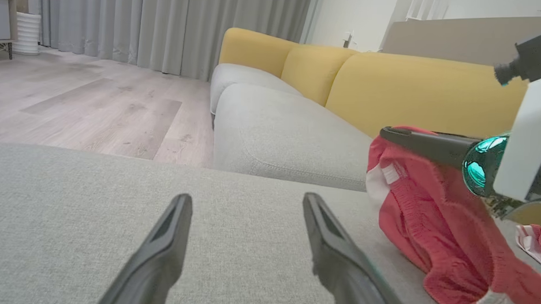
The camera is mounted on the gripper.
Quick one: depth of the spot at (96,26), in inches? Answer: 121.9
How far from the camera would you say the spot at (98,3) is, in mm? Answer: 3034
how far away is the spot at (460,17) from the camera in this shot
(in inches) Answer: 65.5
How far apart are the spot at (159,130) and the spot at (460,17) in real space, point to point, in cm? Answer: 176.3
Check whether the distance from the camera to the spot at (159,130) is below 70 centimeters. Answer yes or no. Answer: no
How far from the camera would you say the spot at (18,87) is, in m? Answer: 1.586
